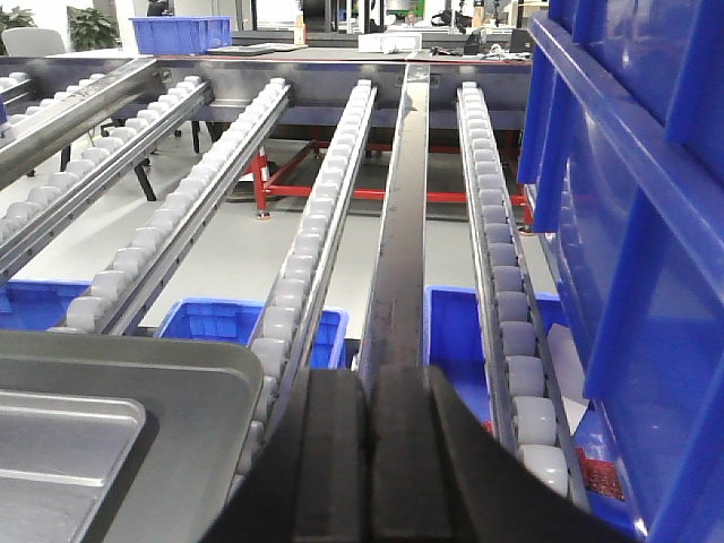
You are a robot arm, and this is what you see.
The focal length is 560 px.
1. If you measured straight from the spot at pixel (175, 444) to the spot at pixel (645, 208) with a ruler, what would you get in cm?
26.6 centimeters
2. If I'm looking through this camera, how far away is the spot at pixel (645, 208) in cm?
25.4 centimeters
3. Estimate how far from the lens the spot at pixel (632, 339) is. [cm]
27.9 centimeters
